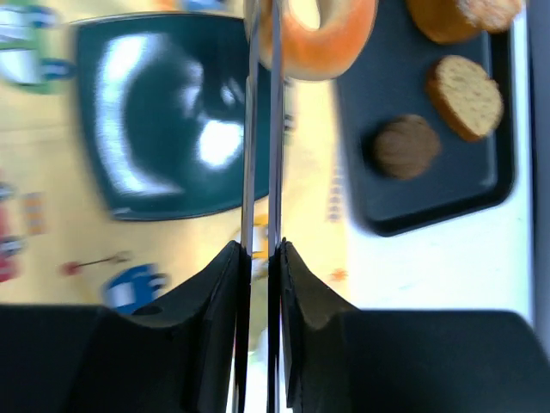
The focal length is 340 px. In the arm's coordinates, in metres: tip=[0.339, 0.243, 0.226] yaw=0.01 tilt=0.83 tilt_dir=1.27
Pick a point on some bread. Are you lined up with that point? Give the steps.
Bread: pixel (467, 98)
Where the gripper would land if lowered straight down: (205, 207)
Error right in the picture: about 0.312 m
Error up in the picture: about 0.128 m
Picture right, in the arm's axes = (cos(yaw), sin(yaw)) = (cos(0.01), sin(0.01)) = (1.000, 0.010)
Picture up, in the arm's axes = (-sin(yaw), cos(yaw)) = (-0.010, 1.000)
Move = error right * picture right + error up * picture up = 0.312 * (1.000, 0.010) + 0.128 * (-0.010, 1.000) = (0.311, 0.131) m
Target = tip + move = (0.339, 0.243) + (0.311, 0.131) = (0.650, 0.374) m
Length of the move = sqrt(0.311^2 + 0.131^2) = 0.337 m
Lined up (within 0.02 m)? 0.337 >= 0.02, so no
